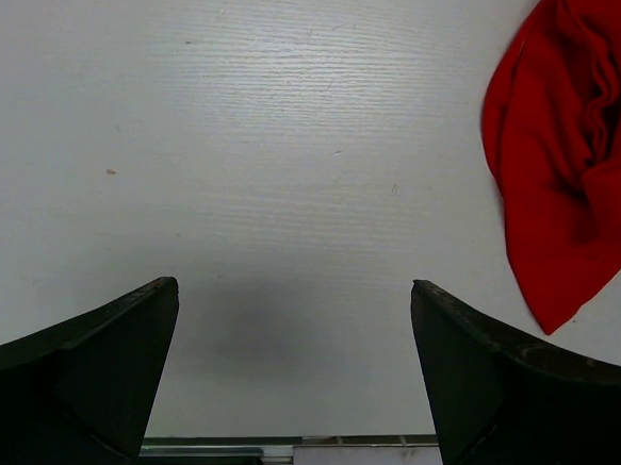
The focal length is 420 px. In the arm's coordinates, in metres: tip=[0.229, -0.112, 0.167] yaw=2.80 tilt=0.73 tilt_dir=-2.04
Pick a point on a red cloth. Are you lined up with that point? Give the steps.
Red cloth: at (569, 130)
Spot straight below the gripper: (276, 230)
Offset right in the picture ~ 0.196 m
Offset up in the picture ~ 0.071 m
Picture right, in the arm's axes = (cos(yaw), sin(yaw)) = (cos(2.80), sin(2.80)) = (-0.942, 0.335)
Picture up, in the arm's axes = (-sin(yaw), cos(yaw)) = (-0.335, -0.942)
Move = offset right * picture right + offset up * picture up = 0.196 * (-0.942, 0.335) + 0.071 * (-0.335, -0.942) = (-0.208, -0.001) m
Goal = tip + move = (0.229, -0.112) + (-0.208, -0.001) = (0.021, -0.113) m
Distance to move = sqrt((-0.208)**2 + (-0.001)**2) = 0.208 m
Lined up (within 0.02 m)? 0.208 >= 0.02, so no
